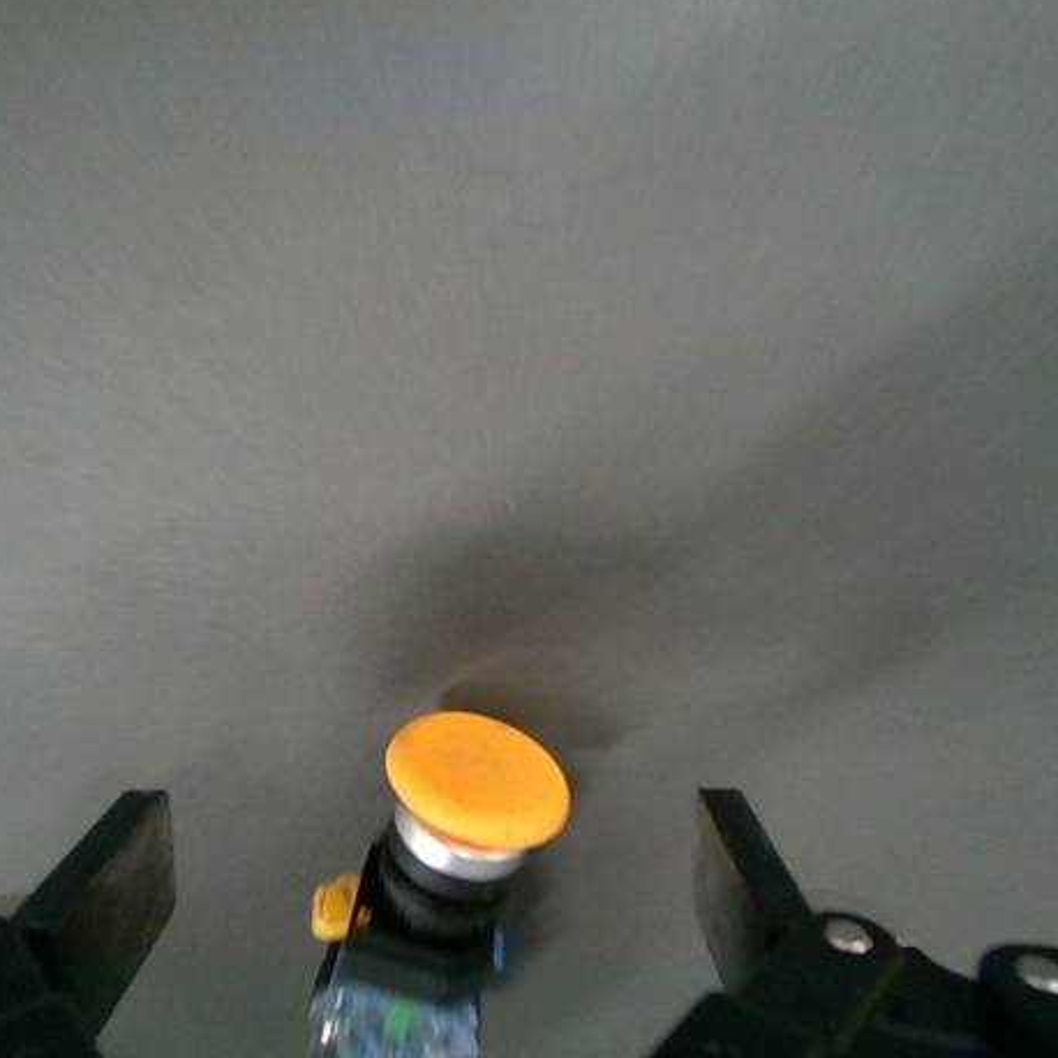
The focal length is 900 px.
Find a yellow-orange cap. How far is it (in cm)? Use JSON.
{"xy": [472, 775], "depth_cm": 18.1}
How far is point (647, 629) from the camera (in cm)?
19.6
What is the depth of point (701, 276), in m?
0.177
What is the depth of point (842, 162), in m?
0.171
